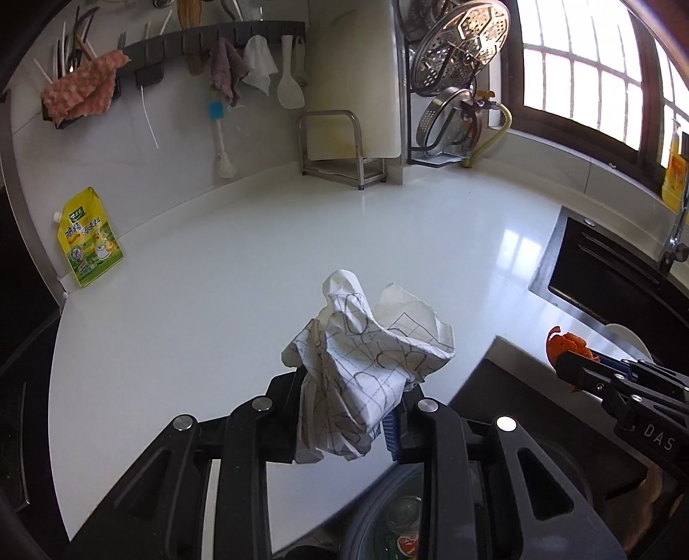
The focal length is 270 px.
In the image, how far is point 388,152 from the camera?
43.2cm

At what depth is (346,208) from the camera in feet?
1.470

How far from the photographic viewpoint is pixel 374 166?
53.0cm

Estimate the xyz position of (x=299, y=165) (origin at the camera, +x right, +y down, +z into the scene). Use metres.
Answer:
(-0.119, -0.323, 0.636)

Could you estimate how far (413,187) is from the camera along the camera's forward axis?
52.6 cm

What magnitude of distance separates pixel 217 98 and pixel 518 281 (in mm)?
634

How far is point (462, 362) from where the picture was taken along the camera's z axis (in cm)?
20.2

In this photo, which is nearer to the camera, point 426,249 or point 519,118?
point 426,249

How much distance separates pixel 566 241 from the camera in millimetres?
342

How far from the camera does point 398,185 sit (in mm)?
538

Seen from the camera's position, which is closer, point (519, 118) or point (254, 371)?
point (254, 371)

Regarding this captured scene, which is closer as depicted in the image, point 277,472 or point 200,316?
point 277,472

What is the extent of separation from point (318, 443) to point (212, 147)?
0.603 meters

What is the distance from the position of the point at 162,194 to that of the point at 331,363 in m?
0.577

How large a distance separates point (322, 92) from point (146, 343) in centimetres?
58.0

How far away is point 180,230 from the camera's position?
0.464 metres

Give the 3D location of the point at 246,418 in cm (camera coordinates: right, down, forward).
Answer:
(-2.8, 3.8, 6.6)
